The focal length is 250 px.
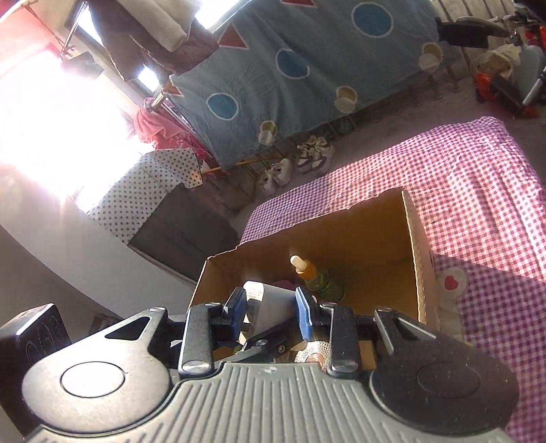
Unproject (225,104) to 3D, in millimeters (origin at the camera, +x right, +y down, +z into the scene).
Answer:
(-278, -773, 1396)

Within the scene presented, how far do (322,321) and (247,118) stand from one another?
1544mm

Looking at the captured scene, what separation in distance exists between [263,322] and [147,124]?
6.013ft

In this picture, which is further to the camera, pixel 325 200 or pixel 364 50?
pixel 364 50

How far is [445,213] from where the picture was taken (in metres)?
0.26

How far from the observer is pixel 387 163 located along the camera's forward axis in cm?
38.4

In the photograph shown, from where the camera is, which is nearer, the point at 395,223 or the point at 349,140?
the point at 395,223

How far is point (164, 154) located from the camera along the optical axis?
1189 millimetres

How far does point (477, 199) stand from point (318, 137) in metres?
1.23

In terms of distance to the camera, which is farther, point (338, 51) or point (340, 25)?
point (338, 51)

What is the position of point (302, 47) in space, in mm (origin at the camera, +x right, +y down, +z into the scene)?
(156, -926, 1030)

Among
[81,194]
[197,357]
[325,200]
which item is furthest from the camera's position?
[81,194]

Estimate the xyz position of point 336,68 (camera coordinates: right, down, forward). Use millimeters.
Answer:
(333, -836, 1079)

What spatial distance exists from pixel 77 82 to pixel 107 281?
124.6 cm

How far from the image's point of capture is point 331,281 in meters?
0.28

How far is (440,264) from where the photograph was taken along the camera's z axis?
0.778 ft

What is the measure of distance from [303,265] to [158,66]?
1061 millimetres

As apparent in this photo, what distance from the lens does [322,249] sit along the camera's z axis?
286 mm

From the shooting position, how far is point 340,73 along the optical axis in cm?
109.6

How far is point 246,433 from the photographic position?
34 mm

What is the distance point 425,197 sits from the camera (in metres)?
0.30

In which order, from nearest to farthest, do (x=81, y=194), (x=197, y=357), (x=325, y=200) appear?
(x=197, y=357) → (x=325, y=200) → (x=81, y=194)

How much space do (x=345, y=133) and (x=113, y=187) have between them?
1.29m
